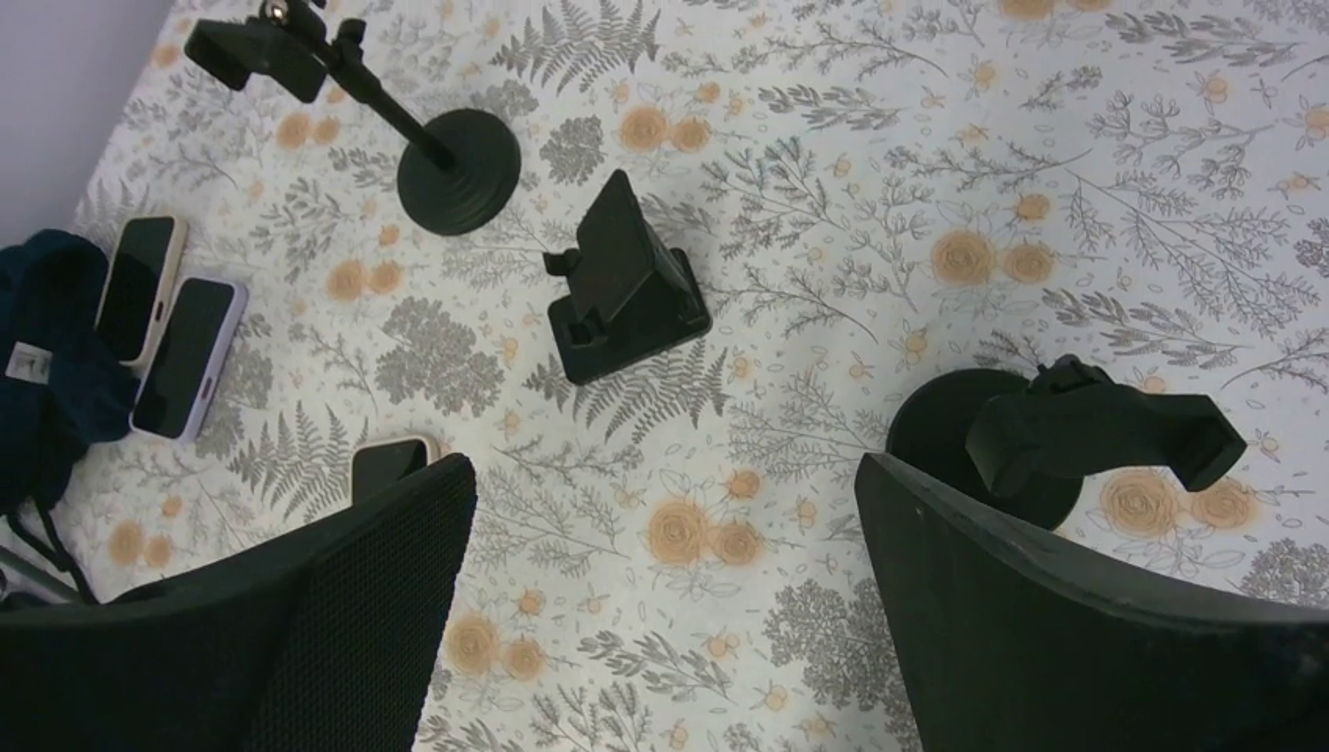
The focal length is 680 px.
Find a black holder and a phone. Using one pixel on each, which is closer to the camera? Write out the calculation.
Black holder: pixel (616, 285), depth ≈ 40.1 cm
Phone: pixel (173, 403), depth ≈ 59.9 cm
Compare the depths: 40.1 < 59.9
Answer: black holder
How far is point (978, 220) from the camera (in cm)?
45.3
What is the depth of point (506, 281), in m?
0.542
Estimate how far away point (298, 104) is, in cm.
65.0
